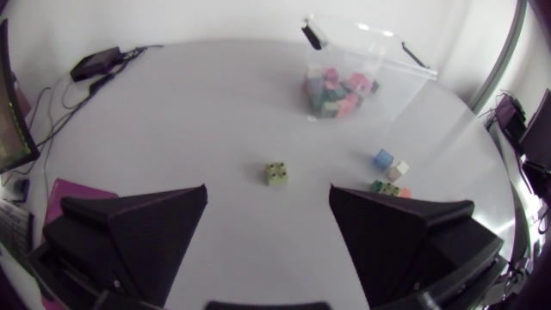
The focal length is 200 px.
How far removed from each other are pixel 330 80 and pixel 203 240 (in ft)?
1.072

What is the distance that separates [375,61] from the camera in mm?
260

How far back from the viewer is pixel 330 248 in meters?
0.248

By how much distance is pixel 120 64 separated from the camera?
524 millimetres

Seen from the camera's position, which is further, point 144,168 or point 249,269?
point 144,168

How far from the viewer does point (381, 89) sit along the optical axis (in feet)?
1.093

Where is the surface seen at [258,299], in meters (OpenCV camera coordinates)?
(-0.012, 0.214, 0.199)

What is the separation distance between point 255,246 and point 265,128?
21.9cm

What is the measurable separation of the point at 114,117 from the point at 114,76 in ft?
0.788

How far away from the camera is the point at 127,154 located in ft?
1.051

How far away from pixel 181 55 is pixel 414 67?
0.642 meters

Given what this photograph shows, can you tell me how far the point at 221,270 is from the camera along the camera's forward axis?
8.69 inches

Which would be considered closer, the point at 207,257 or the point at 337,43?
the point at 207,257

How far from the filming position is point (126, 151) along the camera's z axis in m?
0.323

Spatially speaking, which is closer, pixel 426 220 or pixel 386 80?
pixel 426 220

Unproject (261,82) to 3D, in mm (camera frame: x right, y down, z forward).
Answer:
(-15, -146, 473)

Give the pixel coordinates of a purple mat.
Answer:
(66,191)

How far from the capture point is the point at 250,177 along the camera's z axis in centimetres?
31.5
